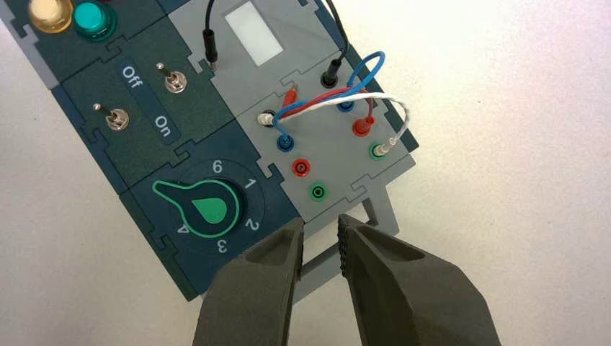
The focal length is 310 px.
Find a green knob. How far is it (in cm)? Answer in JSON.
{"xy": [205, 205], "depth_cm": 21.6}
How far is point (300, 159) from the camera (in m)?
0.24
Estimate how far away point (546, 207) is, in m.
0.33
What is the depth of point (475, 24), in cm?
33.2
